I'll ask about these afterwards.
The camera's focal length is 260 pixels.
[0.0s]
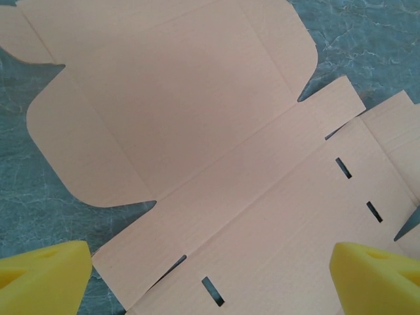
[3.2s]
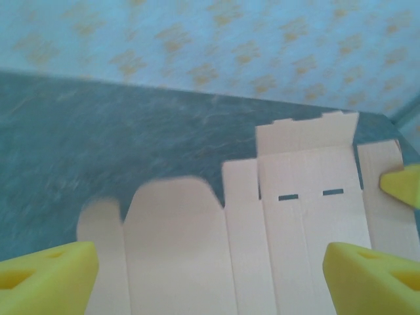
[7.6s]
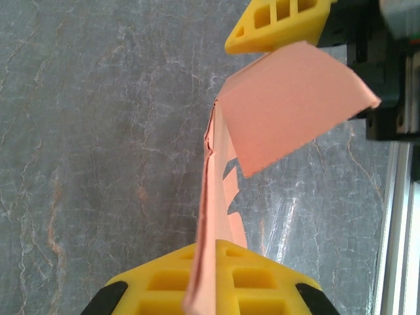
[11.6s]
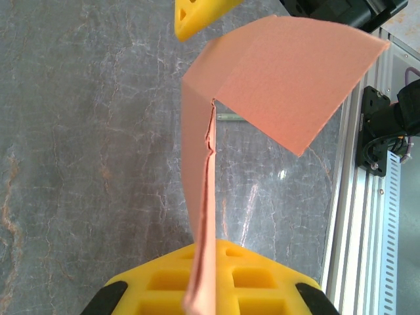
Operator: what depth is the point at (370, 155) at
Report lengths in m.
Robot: 0.499 metres.
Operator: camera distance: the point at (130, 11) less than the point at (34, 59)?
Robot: No.
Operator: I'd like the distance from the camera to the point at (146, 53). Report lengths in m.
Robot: 0.400 metres.
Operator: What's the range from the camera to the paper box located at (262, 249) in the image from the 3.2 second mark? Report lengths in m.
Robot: 0.258 metres.
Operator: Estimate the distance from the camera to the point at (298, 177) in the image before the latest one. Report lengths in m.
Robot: 0.391 metres.
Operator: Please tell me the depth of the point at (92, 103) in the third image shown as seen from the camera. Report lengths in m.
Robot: 0.352 metres.
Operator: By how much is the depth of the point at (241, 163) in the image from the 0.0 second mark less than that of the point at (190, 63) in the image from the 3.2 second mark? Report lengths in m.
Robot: 0.301 metres.
